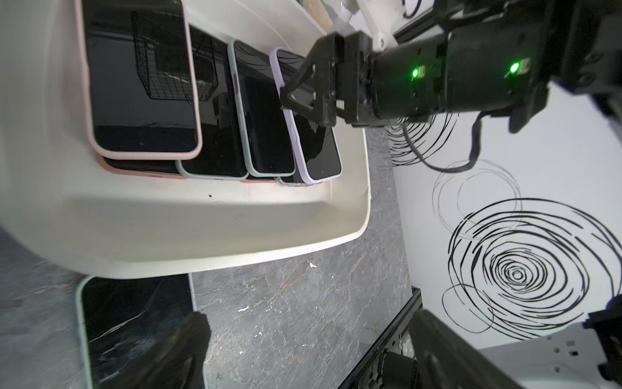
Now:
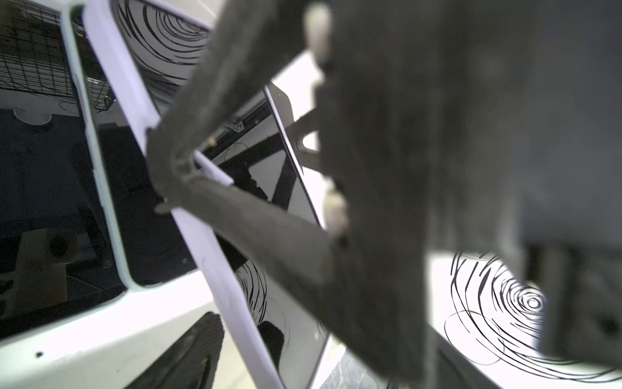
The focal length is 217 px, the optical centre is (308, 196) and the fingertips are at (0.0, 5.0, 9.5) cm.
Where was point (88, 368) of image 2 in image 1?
[228, 211]
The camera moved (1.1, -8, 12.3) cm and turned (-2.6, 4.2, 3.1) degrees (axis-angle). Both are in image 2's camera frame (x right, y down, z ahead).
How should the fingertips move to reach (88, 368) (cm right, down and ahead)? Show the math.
Same point in image 1: (228, 211)
Lens distortion: small
With the camera's turn undone = (228, 211) rotated by (2.6, -4.2, -3.1) degrees = (210, 206)
Parallax in y = 206 − 368 = -162 px
Pixels from centre = 206 − 196 = 10 px
Depth = (focal length × move down − pixels from centre × move ahead) / parallax = (217 × (-8) − 10 × 12.3) / (-162) = (-1736 − 123) / (-162) = -1859 / (-162) = 11.5 cm
Right of the camera ≈ -11.7 cm
Down from the camera ≈ 8.5 cm
Offset = (right, down, depth) − fingertips = (-11.7, 8.5, 11.5) − (0.0, 5.0, 9.5) = (-11.7, 3.5, 2.0) cm
Between the fingers? no
